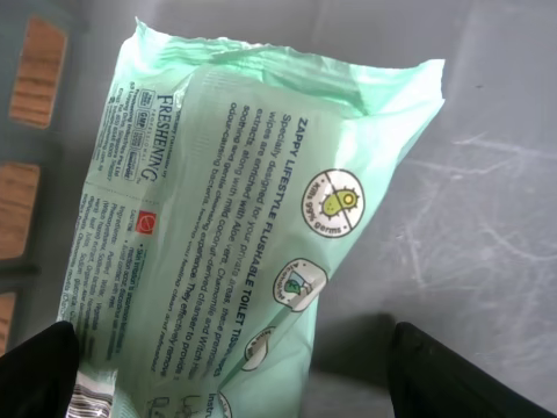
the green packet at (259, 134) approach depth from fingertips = 0.5 centimetres
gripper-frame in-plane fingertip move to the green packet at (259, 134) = 0.7 centimetres to the right / 5.2 centimetres up
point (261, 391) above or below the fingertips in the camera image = below
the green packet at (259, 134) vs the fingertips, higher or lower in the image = higher
